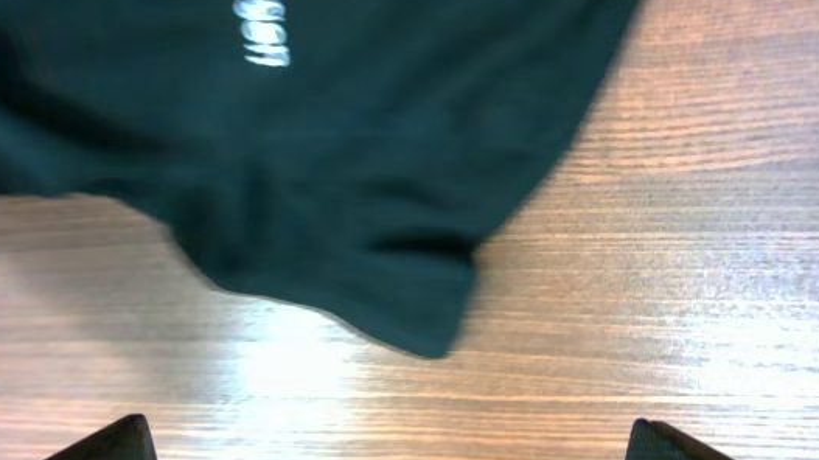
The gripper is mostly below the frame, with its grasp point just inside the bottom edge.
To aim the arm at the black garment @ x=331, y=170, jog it 1.4in to the left and 0.3in up.
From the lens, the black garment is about 9.6in away.
